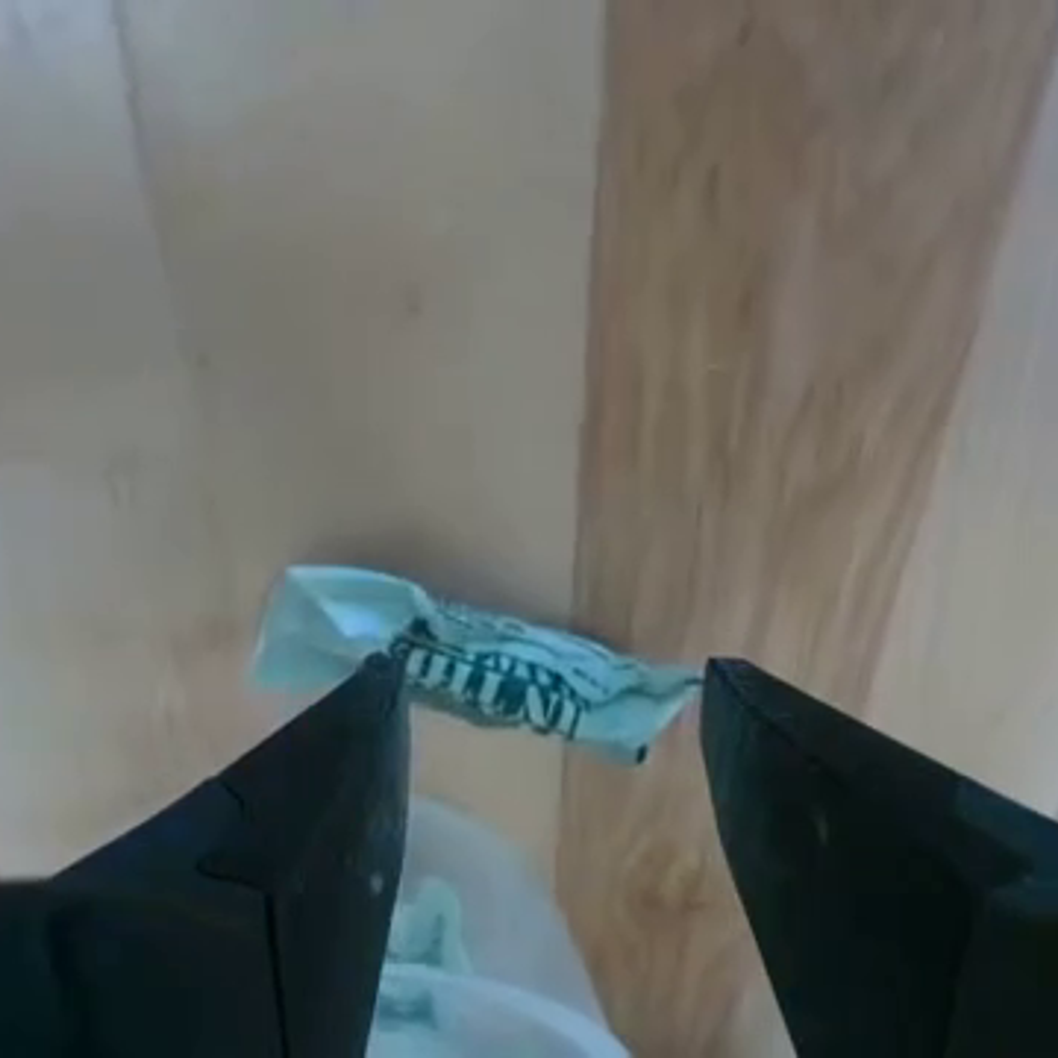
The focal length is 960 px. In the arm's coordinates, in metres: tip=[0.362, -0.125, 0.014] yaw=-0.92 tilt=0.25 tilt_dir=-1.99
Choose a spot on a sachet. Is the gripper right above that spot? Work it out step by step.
Sachet: pixel (471, 674)
Spot straight below the gripper: (544, 621)
Error right in the picture ≈ -0.010 m
Error up in the picture ≈ -0.005 m
Picture right, in the arm's axes = (cos(yaw), sin(yaw)) = (cos(-0.92), sin(-0.92)) = (0.606, -0.796)
Picture up, in the arm's axes = (-sin(yaw), cos(yaw)) = (0.796, 0.606)
Move = error right * picture right + error up * picture up = -0.010 * (0.606, -0.796) + (-0.005) * (0.796, 0.606) = (-0.010, 0.005) m
Goal = tip + move = (0.362, -0.125) + (-0.010, 0.005) = (0.352, -0.120) m
Length of the move = sqrt((-0.010)^2 + 0.005^2) = 0.011 m
Lined up (within 0.02 m)? 0.011 < 0.02, so yes
